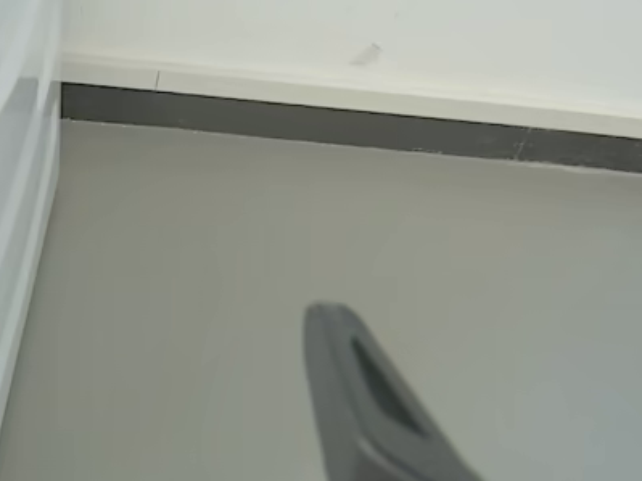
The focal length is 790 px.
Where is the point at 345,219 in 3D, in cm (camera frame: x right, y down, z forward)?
(2.2, -2.1, 82.1)

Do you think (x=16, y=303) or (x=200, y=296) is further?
(x=200, y=296)

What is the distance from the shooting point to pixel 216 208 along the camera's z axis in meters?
0.793

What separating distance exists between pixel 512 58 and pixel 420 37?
0.100m

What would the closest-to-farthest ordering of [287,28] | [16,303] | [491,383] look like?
1. [16,303]
2. [491,383]
3. [287,28]

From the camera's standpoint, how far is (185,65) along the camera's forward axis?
0.851m

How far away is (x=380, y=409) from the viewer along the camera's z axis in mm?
94

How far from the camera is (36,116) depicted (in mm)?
575

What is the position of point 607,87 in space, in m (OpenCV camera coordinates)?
(0.292, -0.159, 0.926)

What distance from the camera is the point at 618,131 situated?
3.101 ft

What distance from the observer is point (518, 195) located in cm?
91.6

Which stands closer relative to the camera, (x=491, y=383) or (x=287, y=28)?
(x=491, y=383)

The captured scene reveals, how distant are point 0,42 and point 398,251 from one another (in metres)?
0.471

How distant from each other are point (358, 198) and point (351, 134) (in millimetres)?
100

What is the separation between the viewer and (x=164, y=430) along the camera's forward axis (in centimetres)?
57.1

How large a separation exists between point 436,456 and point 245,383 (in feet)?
1.799

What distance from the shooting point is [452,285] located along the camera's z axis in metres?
0.773

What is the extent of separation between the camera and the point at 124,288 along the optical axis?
0.678 m

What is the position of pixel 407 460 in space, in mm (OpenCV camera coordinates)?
(9, 23, 87)

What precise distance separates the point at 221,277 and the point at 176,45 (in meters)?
0.278

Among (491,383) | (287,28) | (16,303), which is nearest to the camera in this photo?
(16,303)

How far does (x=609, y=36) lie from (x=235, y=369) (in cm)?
52.7

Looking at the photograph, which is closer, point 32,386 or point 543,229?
point 32,386
